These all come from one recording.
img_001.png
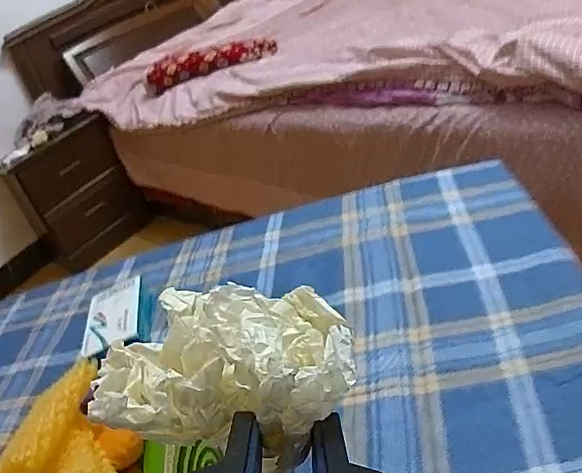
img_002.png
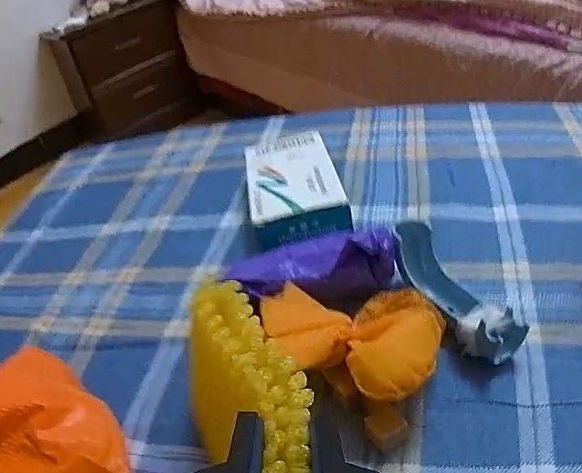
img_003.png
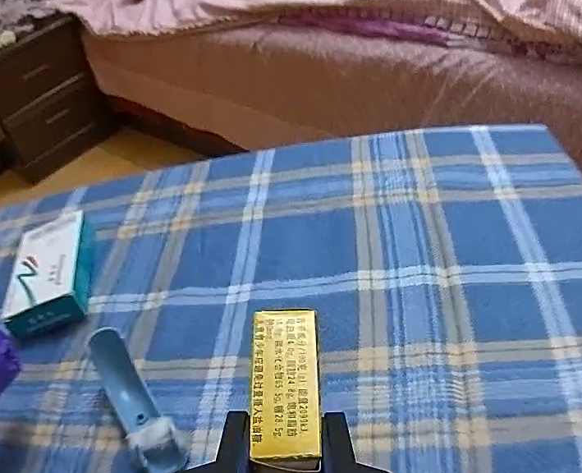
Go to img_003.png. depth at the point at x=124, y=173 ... 159.0 cm
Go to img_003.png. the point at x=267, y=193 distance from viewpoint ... 32.1 cm
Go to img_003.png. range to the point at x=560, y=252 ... 23.5 cm
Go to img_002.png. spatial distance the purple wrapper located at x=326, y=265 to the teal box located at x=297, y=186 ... 6.8 cm
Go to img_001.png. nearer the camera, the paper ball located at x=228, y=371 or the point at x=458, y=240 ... the paper ball located at x=228, y=371
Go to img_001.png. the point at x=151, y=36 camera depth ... 215.6 cm
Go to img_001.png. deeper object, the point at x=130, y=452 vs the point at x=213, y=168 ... the point at x=213, y=168
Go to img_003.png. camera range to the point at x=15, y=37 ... 147.7 cm
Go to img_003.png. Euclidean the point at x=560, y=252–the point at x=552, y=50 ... 55.6 cm
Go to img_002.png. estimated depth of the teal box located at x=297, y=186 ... 26.7 cm
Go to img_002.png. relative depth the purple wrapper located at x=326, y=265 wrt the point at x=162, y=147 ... -18.7 cm
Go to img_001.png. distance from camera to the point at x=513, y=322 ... 25.9 cm
